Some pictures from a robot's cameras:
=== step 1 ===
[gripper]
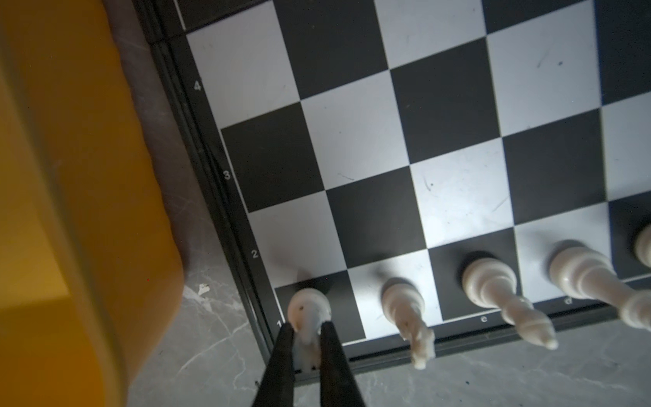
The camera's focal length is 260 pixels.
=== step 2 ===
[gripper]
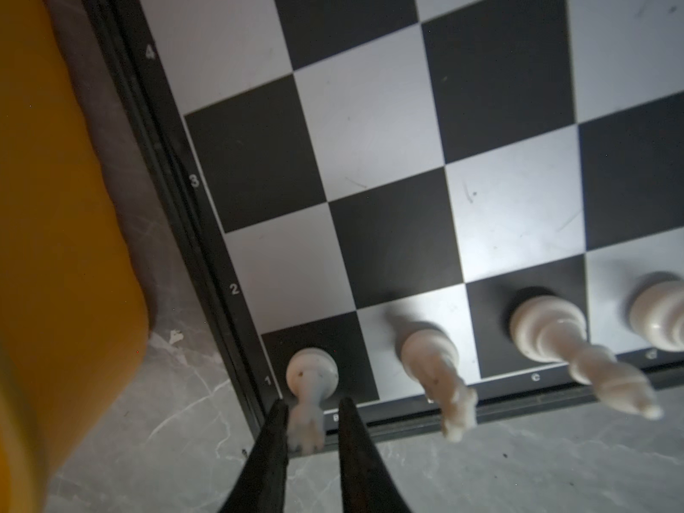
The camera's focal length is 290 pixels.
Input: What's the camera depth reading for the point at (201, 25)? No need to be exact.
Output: 3 in
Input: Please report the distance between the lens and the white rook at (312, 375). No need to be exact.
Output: 4 in
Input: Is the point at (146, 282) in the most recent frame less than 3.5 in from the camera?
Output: No
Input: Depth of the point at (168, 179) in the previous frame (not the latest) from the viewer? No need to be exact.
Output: 5 in
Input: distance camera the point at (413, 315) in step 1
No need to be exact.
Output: 4 in
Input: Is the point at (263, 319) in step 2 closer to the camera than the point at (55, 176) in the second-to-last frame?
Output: No
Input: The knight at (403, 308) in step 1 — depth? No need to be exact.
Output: 4 in
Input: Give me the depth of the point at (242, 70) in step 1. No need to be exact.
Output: 4 in
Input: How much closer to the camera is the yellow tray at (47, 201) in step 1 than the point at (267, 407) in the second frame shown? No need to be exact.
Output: 2 in
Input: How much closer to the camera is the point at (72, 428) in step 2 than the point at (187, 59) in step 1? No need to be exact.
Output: 1 in
